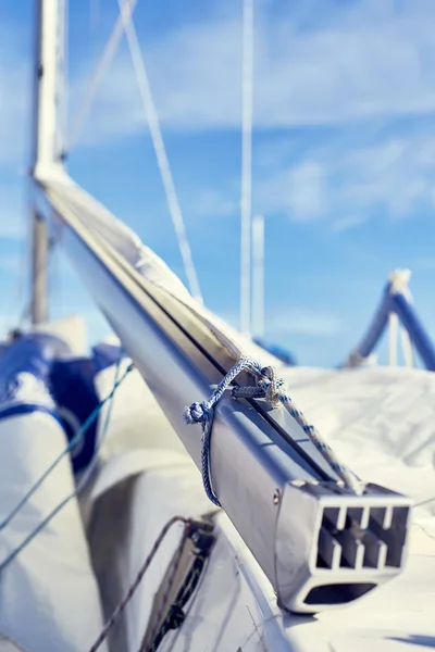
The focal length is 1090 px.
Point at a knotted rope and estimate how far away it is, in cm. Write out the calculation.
Location: (274, 398)
Edges: (191, 404), (359, 480)
Size in pixels = sqrt((359 - 191)^2 + (480 - 404)^2) = 184 px
Real size ≈ 17.0 cm
Distance from the camera = focal length * real size / size in pixels = 1090 * 17.0 / 184 = 100.7 cm
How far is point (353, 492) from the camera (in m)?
0.839
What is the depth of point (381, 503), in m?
0.832
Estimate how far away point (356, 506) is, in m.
0.830
